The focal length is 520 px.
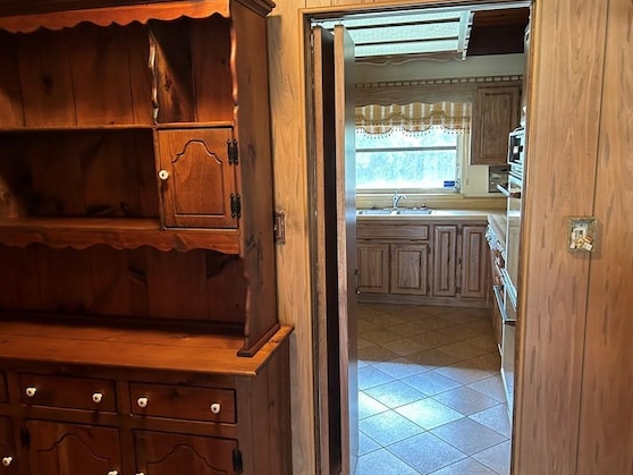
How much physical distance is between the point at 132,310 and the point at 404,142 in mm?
3871

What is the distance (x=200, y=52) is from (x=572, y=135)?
4.65 feet

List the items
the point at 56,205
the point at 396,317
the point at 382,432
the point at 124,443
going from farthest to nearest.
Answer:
the point at 396,317
the point at 382,432
the point at 56,205
the point at 124,443

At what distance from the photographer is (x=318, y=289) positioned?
220cm

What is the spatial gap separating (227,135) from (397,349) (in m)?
2.78

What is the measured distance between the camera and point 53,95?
2.22 metres

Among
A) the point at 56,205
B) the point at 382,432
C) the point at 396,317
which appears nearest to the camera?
the point at 56,205

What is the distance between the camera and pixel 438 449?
276 cm

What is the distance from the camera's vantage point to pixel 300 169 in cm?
210

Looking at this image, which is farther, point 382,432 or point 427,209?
point 427,209

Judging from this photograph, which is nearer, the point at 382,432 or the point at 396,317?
the point at 382,432

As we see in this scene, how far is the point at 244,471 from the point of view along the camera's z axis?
185cm

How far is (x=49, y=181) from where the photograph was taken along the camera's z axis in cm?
232

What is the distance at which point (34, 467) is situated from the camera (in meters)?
2.04

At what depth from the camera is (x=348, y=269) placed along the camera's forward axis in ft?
7.44

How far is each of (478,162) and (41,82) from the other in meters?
3.98

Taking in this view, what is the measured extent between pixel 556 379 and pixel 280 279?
1.14 meters

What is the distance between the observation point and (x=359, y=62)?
5170 mm

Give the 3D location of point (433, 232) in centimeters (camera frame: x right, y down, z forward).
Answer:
(111, -4, 499)

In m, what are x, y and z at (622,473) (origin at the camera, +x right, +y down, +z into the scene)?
(1.17, 0.91, 2.01)

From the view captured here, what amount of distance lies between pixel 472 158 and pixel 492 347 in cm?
193

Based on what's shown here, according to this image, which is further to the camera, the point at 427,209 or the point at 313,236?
the point at 427,209

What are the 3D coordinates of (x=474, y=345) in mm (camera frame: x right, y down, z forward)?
(1256, 856, 4157)
